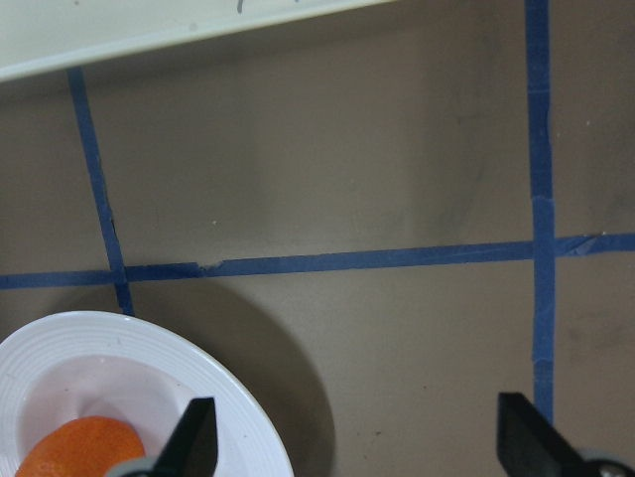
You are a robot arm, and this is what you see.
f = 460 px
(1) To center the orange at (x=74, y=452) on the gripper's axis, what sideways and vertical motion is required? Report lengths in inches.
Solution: Move 6.1 in to the left and 3.1 in down.
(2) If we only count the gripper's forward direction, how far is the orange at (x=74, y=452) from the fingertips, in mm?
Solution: Around 101 mm to go.
